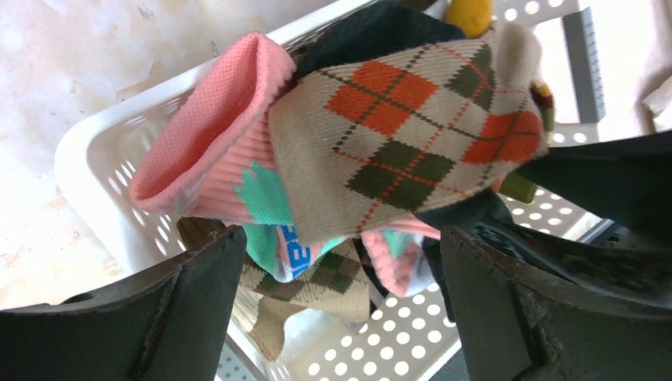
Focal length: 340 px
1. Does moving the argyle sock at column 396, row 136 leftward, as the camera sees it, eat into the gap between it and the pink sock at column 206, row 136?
yes
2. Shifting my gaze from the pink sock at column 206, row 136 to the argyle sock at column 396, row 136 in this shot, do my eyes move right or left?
right
